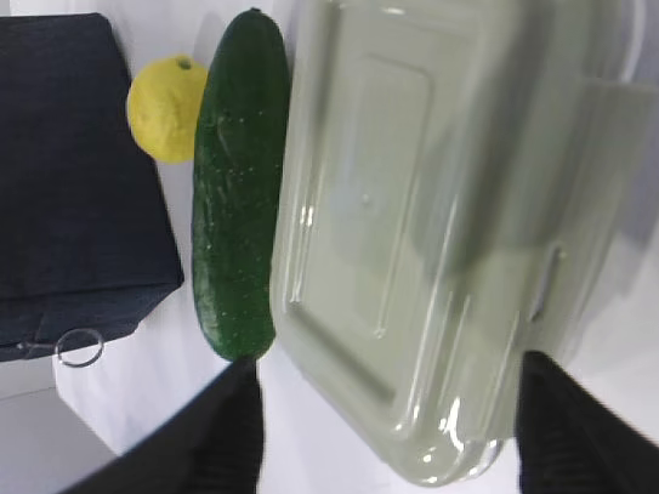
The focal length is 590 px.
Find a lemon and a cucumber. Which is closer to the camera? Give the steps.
Lemon: at (165, 91), depth: about 32.2 cm
Cucumber: at (244, 114), depth: about 27.0 cm
Compare the depths: 27.0 < 32.2
Closer to the camera: cucumber
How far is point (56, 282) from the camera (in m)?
0.383
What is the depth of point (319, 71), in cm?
16.6
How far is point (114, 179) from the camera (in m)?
0.412
